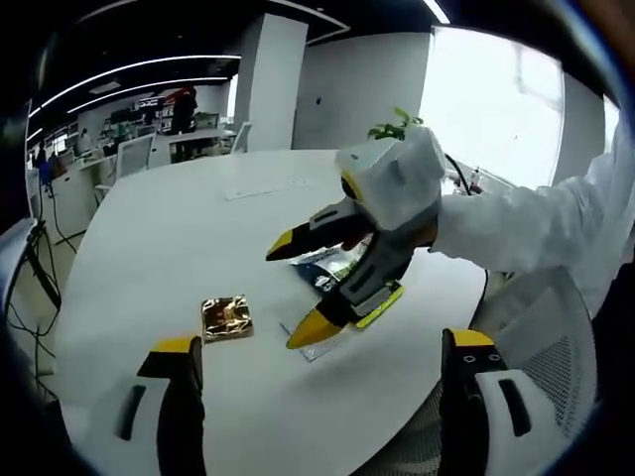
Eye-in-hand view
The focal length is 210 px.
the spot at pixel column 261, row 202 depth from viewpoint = 0.51m
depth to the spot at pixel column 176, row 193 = 0.51m
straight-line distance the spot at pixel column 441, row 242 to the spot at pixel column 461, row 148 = 2.47m
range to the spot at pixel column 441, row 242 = 0.17m
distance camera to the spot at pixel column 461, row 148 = 1.85m
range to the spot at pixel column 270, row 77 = 2.26m
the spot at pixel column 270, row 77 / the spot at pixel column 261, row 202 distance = 2.83m
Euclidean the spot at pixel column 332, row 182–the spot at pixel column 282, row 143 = 2.70m
